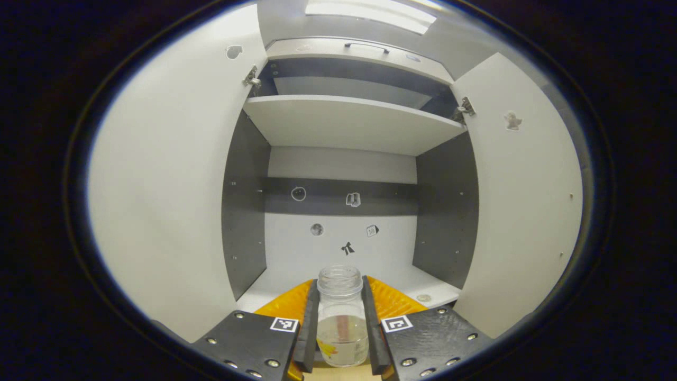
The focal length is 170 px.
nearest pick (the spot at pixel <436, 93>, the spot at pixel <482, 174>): spot at pixel <482, 174>
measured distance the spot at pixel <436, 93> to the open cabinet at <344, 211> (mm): 509
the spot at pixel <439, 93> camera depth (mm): 357
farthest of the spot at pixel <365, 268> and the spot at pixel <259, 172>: spot at pixel <365, 268>
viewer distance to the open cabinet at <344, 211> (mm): 492
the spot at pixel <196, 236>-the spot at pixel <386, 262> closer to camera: spot at pixel <196, 236>
